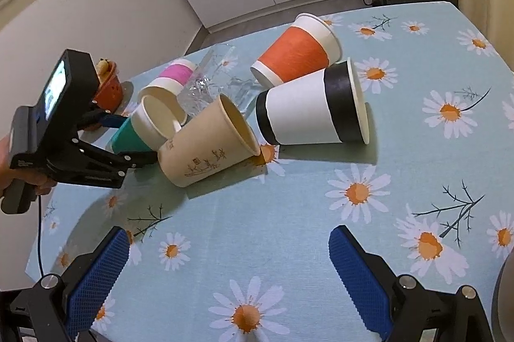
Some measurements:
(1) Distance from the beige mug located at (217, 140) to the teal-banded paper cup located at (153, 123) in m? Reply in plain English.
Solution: Straight-line distance, the teal-banded paper cup located at (153, 123) to the beige mug located at (217, 140): 0.105m.
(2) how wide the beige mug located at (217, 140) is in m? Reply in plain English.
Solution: Edge to edge, the beige mug located at (217, 140) spans 0.055m.
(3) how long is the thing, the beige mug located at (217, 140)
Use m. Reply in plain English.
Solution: The longest measurement of the beige mug located at (217, 140) is around 0.099m.
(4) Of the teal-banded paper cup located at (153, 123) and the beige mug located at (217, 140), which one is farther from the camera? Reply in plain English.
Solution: Given the beige mug located at (217, 140) and the teal-banded paper cup located at (153, 123), the farther one from the lens is the teal-banded paper cup.
